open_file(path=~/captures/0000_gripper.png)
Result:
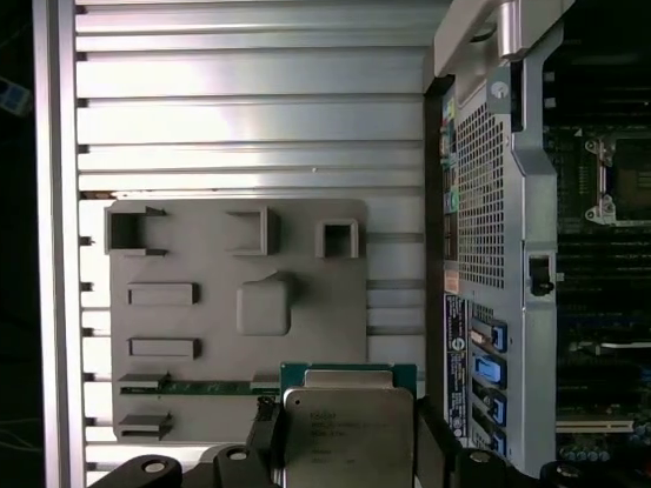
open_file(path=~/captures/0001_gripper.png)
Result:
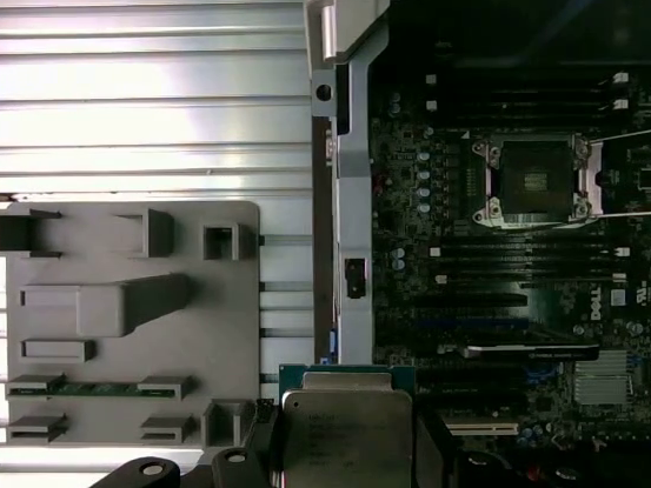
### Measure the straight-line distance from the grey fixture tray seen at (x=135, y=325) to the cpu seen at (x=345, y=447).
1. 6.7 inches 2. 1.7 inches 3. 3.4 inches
1

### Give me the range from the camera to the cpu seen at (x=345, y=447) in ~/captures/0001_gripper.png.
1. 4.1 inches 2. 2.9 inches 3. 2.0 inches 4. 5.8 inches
4

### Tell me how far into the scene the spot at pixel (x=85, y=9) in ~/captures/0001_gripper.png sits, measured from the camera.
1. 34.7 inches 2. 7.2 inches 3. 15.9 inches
3

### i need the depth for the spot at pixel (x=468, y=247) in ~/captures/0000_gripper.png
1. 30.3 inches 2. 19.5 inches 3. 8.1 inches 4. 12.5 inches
4

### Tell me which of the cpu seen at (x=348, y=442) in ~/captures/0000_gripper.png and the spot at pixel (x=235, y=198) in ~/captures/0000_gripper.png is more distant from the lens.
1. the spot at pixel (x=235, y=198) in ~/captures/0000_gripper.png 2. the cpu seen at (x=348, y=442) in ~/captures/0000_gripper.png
1

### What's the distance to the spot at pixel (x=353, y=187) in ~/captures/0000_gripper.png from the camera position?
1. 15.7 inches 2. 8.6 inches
1

